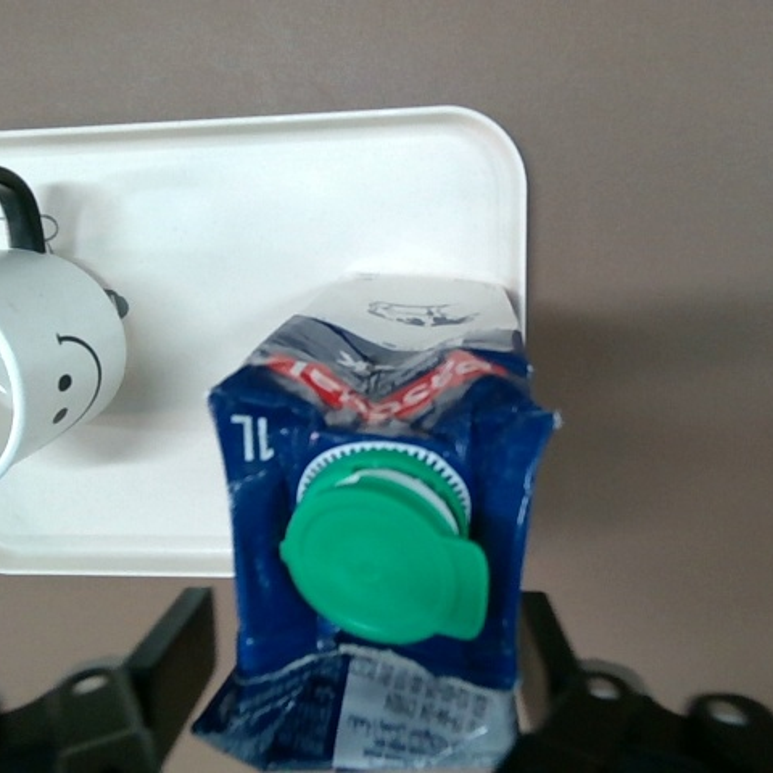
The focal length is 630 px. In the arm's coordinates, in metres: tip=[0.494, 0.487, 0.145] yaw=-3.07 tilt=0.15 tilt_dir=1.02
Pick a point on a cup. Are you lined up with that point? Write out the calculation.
Cup: pixel (8, 342)
Spot straight below the gripper: (370, 615)
Offset right in the image ≈ -0.141 m
Offset up in the image ≈ 0.061 m
Image right, in the arm's axes = (cos(yaw), sin(yaw)) = (cos(-3.07), sin(-3.07)) = (-0.997, -0.072)
Image up, in the arm's axes = (-sin(yaw), cos(yaw)) = (0.072, -0.997)
Move = offset right · image right + offset up · image up = -0.141 · (-0.997, -0.072) + 0.061 · (0.072, -0.997) = (0.145, -0.051) m
New position = tip + move = (0.494, 0.487) + (0.145, -0.051) = (0.639, 0.436) m
Length of the move = √(0.145² + (-0.051)²) = 0.154 m
Lined up (within 0.02 m)? 0.154 ≥ 0.02, so no
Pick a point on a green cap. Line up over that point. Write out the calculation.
Green cap: pixel (380, 556)
Spot straight below the gripper: (370, 615)
Offset right in the image ≈ 0.010 m
Offset up in the image ≈ 0.044 m
Image right, in the arm's axes = (cos(yaw), sin(yaw)) = (cos(-3.07), sin(-3.07)) = (-0.997, -0.072)
Image up, in the arm's axes = (-sin(yaw), cos(yaw)) = (0.072, -0.997)
Move = offset right · image right + offset up · image up = 0.010 · (-0.997, -0.072) + 0.044 · (0.072, -0.997) = (-0.007, -0.045) m
New position = tip + move = (0.494, 0.487) + (-0.007, -0.045) = (0.487, 0.442) m
Length of the move = √((-0.007)² + (-0.045)²) = 0.046 m
Lined up to begin with (within 0.02 m)? 0.046 ≥ 0.02, so no
